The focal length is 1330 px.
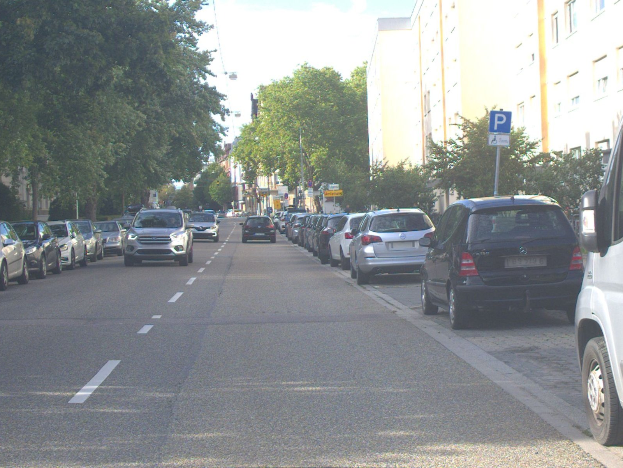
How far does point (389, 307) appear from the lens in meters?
20.8

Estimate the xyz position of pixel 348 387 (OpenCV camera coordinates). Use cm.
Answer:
(32, 133, 1168)

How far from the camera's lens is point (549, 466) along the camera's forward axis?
25.7 ft

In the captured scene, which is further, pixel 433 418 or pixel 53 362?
pixel 53 362

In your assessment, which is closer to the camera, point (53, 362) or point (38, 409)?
point (38, 409)

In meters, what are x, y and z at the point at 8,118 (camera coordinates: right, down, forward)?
(-11.39, -4.29, 50.05)

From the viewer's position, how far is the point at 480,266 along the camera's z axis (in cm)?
1567

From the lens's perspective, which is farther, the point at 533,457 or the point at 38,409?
the point at 38,409

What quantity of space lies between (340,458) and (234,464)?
0.66m

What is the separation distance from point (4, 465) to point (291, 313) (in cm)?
1206

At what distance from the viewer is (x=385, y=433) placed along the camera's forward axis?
9115mm

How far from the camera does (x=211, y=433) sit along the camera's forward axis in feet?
30.4

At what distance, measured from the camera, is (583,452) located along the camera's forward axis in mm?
8337

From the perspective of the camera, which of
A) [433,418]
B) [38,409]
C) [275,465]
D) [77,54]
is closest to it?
[275,465]

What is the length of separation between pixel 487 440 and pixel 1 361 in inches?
255

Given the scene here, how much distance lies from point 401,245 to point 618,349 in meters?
18.1

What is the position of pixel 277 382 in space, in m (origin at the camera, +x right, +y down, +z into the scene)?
(-0.31, 1.32, 11.99)

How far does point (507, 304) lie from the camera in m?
15.7

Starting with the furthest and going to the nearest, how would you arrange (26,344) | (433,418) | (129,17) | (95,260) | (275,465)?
(95,260) → (129,17) → (26,344) → (433,418) → (275,465)

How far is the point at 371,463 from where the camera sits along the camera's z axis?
8.08 meters

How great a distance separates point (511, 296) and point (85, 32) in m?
20.8

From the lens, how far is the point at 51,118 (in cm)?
4356

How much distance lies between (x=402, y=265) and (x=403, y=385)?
47.7ft
